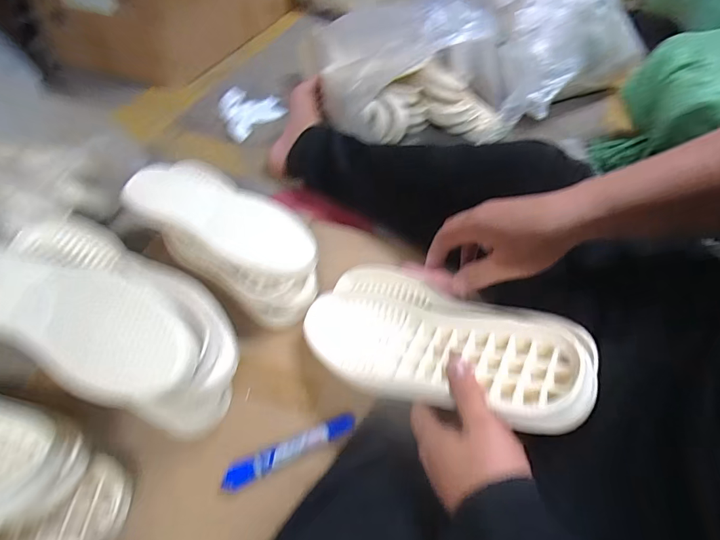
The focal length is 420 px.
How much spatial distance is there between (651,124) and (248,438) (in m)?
0.752

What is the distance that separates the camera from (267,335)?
1.652ft

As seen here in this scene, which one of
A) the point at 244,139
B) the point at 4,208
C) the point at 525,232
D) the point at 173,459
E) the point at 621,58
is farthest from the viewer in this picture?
the point at 621,58

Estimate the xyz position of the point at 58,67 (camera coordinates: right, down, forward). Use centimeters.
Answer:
(-63.0, -42.3, 87.0)

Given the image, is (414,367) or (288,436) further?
(288,436)

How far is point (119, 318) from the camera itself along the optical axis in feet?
1.170

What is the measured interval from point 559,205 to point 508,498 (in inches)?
8.74

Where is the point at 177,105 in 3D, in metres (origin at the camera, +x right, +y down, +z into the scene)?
(-0.371, -0.335, 0.847)

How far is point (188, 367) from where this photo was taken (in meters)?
0.344

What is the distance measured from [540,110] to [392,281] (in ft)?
1.778

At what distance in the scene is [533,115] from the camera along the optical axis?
80.5 cm

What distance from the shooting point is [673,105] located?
0.618 m

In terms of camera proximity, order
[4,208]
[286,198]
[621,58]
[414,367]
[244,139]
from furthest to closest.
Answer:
[621,58]
[244,139]
[286,198]
[4,208]
[414,367]

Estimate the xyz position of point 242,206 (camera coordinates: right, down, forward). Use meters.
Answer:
(-0.150, -0.082, 0.535)

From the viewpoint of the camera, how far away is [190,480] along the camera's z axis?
1.342ft

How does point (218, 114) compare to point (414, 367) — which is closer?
point (414, 367)

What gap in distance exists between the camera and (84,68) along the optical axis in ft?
2.750

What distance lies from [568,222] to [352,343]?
0.235 metres

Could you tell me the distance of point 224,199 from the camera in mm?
543

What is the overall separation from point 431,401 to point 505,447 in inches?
3.55

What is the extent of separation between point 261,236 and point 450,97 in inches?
19.34

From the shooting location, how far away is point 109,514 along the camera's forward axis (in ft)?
1.230

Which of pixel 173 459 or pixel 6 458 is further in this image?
pixel 173 459
